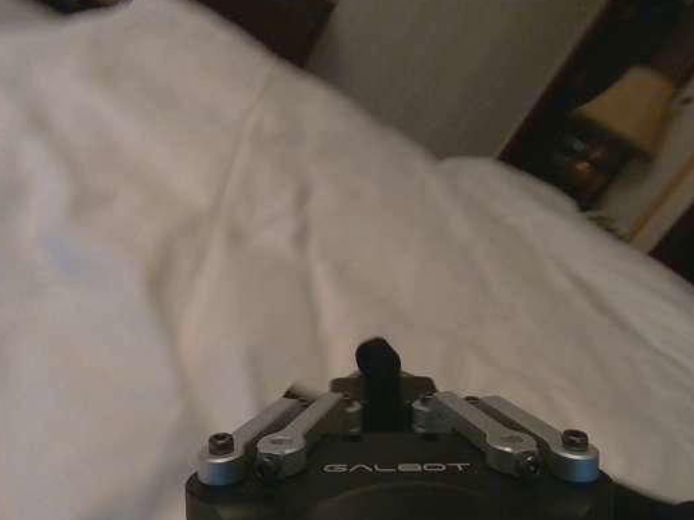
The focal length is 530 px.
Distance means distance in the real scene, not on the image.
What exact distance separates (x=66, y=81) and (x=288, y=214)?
0.255 m

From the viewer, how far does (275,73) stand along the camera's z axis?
1219mm

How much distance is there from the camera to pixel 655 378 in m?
0.806

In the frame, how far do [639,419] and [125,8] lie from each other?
3.795 feet

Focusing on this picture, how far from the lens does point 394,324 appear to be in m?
0.469

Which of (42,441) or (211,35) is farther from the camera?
(211,35)

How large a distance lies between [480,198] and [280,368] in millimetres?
1275

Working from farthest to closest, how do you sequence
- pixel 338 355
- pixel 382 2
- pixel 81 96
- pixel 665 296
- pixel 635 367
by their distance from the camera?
pixel 382 2 > pixel 665 296 > pixel 635 367 > pixel 81 96 > pixel 338 355

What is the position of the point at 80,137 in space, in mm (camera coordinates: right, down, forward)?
(-224, -103, 445)

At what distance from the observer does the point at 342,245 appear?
577 mm

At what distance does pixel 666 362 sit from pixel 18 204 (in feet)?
3.130

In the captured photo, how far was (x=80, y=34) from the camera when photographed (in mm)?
711

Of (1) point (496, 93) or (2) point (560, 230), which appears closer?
(2) point (560, 230)

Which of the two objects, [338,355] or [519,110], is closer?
[338,355]

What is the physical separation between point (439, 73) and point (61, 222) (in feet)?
11.575

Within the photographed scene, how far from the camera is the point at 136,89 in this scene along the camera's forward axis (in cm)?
60.6

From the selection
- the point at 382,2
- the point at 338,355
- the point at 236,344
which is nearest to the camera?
the point at 236,344

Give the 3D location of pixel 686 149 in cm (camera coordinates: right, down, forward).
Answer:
(153.4, -49.9, 237.1)

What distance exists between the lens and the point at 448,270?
69.1cm

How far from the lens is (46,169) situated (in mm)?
363

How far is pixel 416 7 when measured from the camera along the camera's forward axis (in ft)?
10.963

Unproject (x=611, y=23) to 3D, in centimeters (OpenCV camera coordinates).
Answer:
(170.4, -152.7, 339.7)

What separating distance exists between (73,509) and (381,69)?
3575mm
